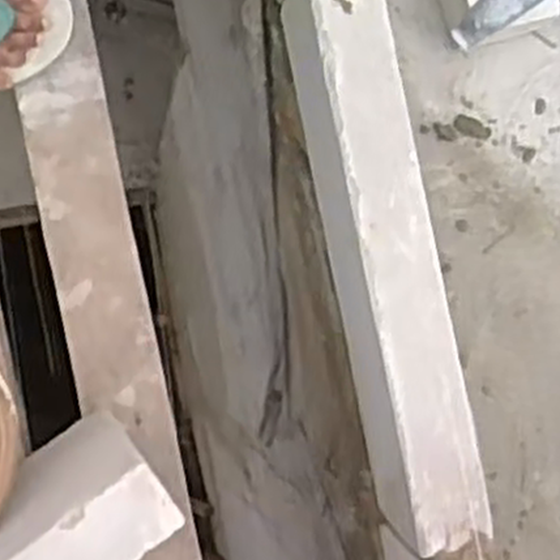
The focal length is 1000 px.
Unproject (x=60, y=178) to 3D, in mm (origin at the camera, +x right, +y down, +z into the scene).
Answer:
(-234, -109, 1063)

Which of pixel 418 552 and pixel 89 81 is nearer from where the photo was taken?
pixel 418 552

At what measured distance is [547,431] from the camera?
1206 mm

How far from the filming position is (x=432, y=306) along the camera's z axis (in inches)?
37.59

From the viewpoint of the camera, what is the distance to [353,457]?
1232 mm

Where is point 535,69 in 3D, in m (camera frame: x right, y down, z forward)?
(0.317, -0.260, 1.216)

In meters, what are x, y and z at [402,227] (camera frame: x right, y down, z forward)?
(0.119, -0.051, 0.964)

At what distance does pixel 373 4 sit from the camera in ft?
3.19

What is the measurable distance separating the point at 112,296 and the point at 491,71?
20.92 inches

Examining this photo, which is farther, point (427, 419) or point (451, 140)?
point (451, 140)

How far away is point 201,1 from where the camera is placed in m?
2.06

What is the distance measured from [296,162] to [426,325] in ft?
1.16

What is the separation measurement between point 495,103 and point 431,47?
104mm

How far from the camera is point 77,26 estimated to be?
1.08 m

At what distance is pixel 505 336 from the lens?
1.20 meters

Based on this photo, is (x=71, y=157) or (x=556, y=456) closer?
(x=71, y=157)

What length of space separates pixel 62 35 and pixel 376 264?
0.43 metres

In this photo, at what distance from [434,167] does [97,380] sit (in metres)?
0.47

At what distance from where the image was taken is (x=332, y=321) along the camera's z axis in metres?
1.19

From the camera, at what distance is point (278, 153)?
1.29 meters

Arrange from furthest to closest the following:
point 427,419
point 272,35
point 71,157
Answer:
point 272,35, point 71,157, point 427,419

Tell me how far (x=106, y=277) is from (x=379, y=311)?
1.015 ft

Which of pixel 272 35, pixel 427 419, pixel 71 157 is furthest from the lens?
pixel 272 35
